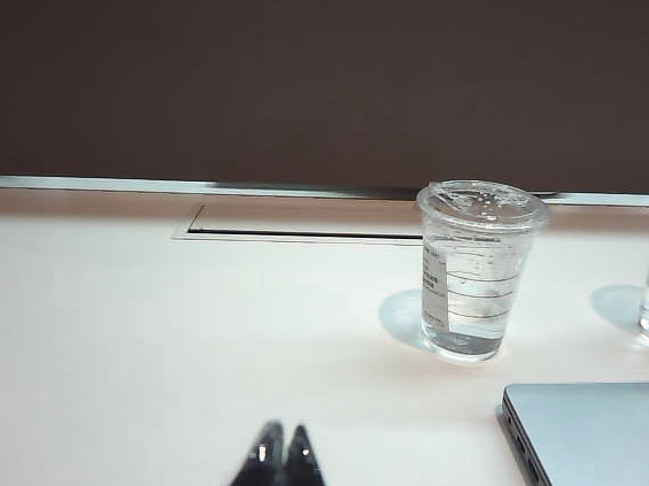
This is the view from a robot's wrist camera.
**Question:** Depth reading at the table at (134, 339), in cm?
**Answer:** 43.2 centimeters

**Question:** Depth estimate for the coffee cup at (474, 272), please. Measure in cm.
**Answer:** 37.3 centimeters

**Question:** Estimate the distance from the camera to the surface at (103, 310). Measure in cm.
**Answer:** 47.1 centimeters

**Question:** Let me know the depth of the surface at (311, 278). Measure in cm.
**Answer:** 53.7 centimeters

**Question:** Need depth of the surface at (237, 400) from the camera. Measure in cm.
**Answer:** 37.0 centimeters

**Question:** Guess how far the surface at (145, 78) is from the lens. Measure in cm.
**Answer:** 66.6 centimeters

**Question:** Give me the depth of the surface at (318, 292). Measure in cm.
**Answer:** 51.0 centimeters

